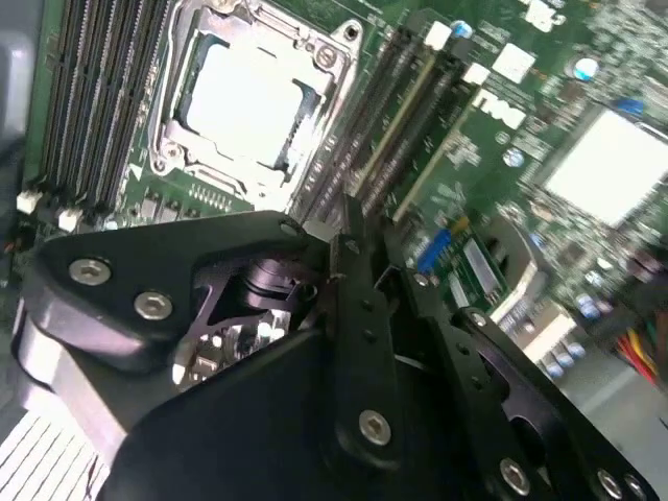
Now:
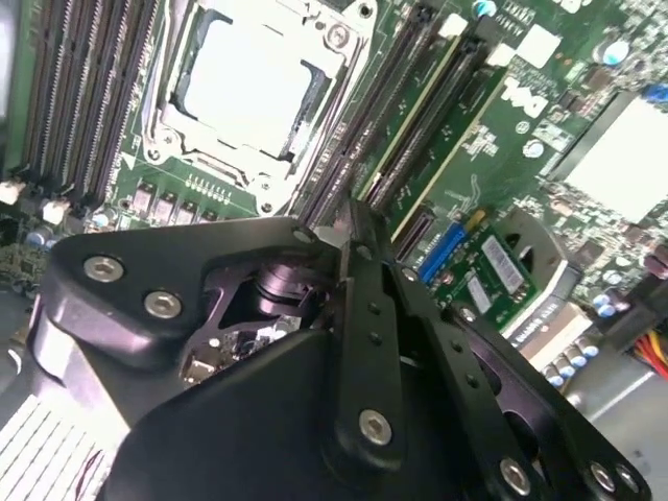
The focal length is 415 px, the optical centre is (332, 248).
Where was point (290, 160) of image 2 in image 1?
[285, 170]
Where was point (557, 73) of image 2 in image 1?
[534, 87]
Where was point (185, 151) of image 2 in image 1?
[187, 163]
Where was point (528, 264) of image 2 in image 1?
[503, 267]
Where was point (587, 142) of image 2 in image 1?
[564, 151]
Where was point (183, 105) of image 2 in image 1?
[185, 121]
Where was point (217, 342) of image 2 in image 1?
[220, 341]
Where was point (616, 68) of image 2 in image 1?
[589, 82]
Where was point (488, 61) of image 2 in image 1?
[464, 78]
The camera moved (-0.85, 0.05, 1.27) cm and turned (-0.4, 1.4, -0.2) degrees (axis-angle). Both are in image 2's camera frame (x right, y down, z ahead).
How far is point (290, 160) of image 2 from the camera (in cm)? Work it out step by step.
Same point in image 1: (285, 170)
Lens distortion: small
With the camera's turn undone = (285, 170) rotated by (0.4, -1.4, 0.2) degrees = (275, 167)
Parallax in x = 275 − 290 = -15 px
Pixels from centre = 275 − 332 = -57 px
Depth = (focal length × move right − pixels from centre × move ahead) / parallax = (415 × (-0.85) − (-57) × 1.27) / (-15) = (-352.75 − (-72.39)) / (-15) = -280.36 / (-15) = 18.7 cm
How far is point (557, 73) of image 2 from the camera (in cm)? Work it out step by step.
Same point in image 1: (534, 87)
Lens distortion: small
With the camera's turn undone = (534, 87) rotated by (0.4, -1.4, 0.2) degrees = (523, 86)
Parallax in x = 523 − 557 = -34 px
Pixels from centre = 523 − 332 = 191 px
Depth = (focal length × move right − pixels from centre × move ahead) / parallax = (415 × (-0.85) − 191 × 1.27) / (-34) = (-352.75 − 242.57) / (-34) = -595.32 / (-34) = 17.5 cm
